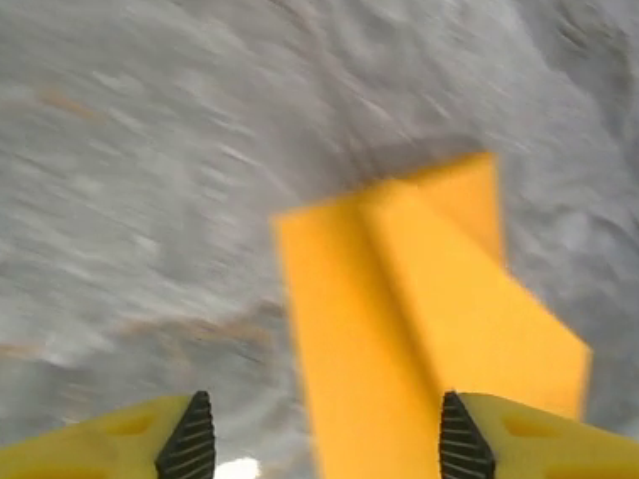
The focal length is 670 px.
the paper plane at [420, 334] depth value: 7.9 inches.
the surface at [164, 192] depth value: 5.9 inches.
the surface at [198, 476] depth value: 3.5 inches.
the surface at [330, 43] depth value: 7.1 inches.
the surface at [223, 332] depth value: 6.4 inches.
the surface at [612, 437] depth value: 3.0 inches.
